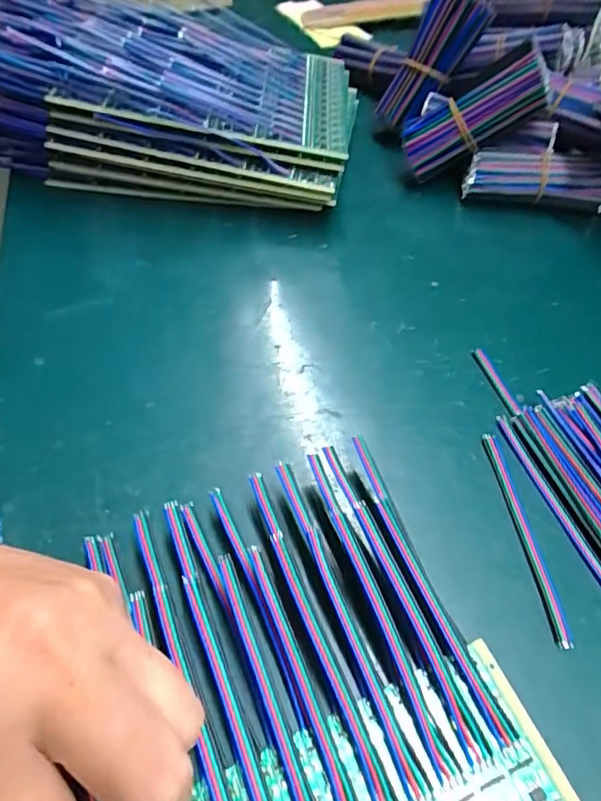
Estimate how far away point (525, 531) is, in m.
0.232
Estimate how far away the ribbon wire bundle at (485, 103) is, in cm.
39.5
